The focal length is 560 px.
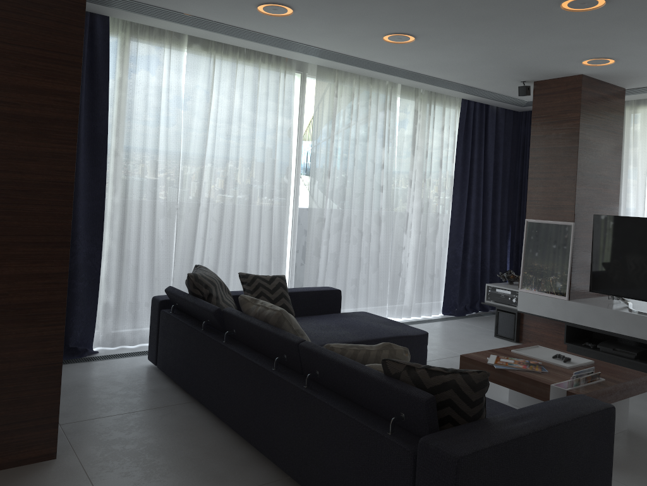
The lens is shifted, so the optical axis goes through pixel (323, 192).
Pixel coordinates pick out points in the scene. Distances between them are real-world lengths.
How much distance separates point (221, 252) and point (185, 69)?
5.28 feet

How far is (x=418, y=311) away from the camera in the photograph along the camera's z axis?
6.28 m

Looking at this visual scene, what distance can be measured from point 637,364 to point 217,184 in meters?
3.80

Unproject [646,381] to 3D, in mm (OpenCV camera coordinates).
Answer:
(1943, 1133, 3355)

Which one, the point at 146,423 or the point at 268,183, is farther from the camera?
the point at 268,183

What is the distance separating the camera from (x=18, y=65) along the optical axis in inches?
96.8

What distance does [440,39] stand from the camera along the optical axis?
427 cm

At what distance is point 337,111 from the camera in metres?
5.56

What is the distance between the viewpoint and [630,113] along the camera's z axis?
6148 mm

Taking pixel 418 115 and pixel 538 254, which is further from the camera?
pixel 418 115

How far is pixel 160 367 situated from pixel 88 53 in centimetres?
236

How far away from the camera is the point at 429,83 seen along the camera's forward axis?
5842 millimetres

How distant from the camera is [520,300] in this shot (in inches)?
212

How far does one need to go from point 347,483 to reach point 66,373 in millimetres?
2424

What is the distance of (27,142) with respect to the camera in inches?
98.0

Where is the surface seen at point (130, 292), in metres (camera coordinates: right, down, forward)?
(-1.55, 0.80, 4.47)

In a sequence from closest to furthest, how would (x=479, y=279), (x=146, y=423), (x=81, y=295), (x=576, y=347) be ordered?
(x=146, y=423) < (x=81, y=295) < (x=576, y=347) < (x=479, y=279)

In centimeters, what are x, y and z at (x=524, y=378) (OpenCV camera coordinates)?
(115, 106, 318)

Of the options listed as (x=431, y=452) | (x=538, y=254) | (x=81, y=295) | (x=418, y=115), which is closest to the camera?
(x=431, y=452)

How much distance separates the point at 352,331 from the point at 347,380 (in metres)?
1.80

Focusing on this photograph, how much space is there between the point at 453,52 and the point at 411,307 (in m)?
2.91

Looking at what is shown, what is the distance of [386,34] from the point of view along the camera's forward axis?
423cm

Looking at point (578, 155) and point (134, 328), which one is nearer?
point (134, 328)
